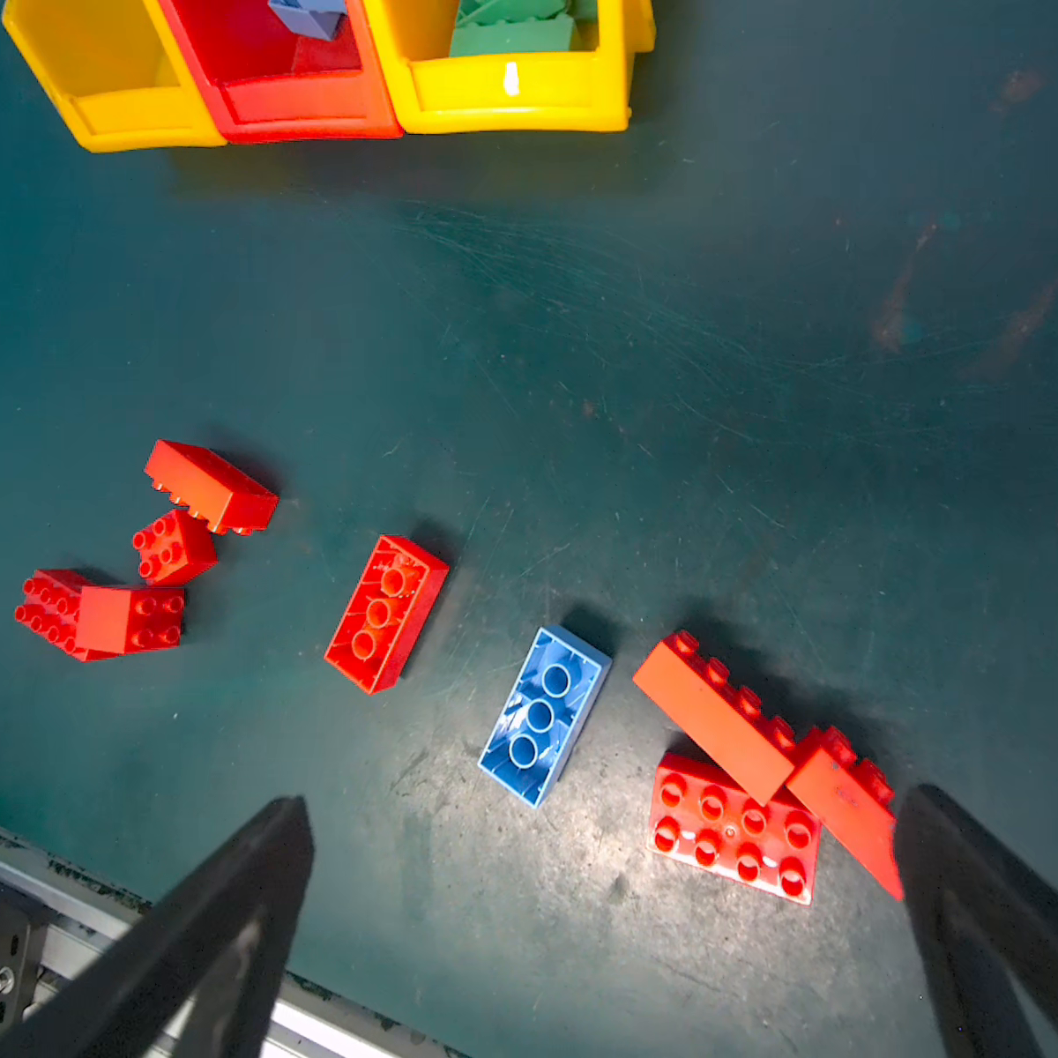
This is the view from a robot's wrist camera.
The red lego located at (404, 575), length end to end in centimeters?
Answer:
~6.9 cm.
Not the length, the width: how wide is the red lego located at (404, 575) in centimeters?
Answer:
~3.8 cm.
